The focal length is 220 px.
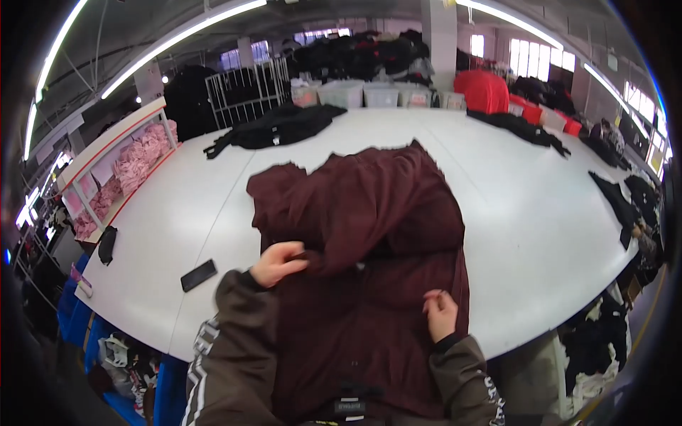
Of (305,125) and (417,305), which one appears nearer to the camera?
(417,305)

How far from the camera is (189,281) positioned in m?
0.619

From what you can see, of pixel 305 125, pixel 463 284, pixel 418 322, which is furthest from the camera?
pixel 305 125

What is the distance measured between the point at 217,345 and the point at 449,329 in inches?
18.01

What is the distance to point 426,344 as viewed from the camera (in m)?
0.371

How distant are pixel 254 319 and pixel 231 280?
0.079m

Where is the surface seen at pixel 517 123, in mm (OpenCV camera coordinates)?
(1678, -864, 1483)

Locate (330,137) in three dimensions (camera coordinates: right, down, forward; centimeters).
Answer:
(-9.0, -51.0, 141.9)

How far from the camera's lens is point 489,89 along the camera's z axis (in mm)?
3488

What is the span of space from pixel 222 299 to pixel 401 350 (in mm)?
348

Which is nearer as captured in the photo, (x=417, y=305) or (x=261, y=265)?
(x=261, y=265)

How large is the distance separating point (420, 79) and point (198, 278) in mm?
5591

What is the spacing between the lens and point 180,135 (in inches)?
227.67

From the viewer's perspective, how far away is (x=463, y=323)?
412mm

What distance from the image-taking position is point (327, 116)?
5.220ft

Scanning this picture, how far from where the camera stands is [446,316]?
1.288 feet

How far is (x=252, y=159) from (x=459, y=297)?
135.1 cm

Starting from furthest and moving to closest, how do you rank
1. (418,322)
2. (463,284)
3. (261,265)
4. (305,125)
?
1. (305,125)
2. (463,284)
3. (418,322)
4. (261,265)

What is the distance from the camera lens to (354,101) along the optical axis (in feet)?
12.883

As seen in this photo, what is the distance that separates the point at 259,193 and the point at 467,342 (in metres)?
0.791

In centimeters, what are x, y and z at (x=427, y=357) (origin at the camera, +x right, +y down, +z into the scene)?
(17.0, 29.4, 35.0)

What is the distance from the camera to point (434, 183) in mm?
589
